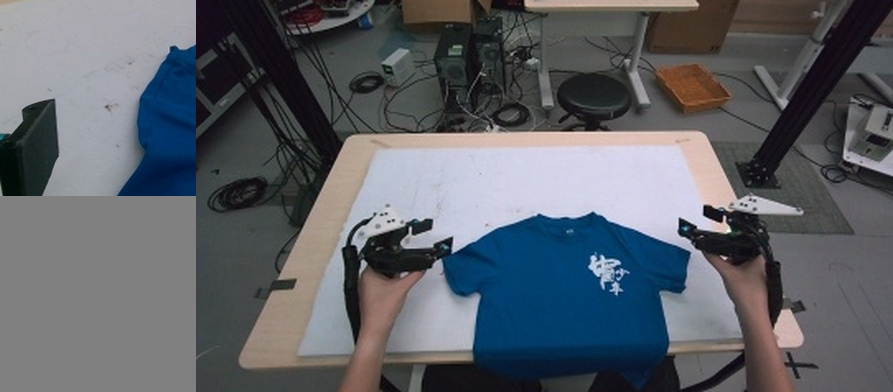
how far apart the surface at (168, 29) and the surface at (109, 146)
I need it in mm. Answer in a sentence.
The distance is about 222 mm.

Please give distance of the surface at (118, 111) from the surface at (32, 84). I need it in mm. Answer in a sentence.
That's roughly 88 mm.

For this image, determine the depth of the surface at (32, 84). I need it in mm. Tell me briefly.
Depth: 254 mm.

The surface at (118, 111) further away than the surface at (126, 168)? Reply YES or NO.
YES

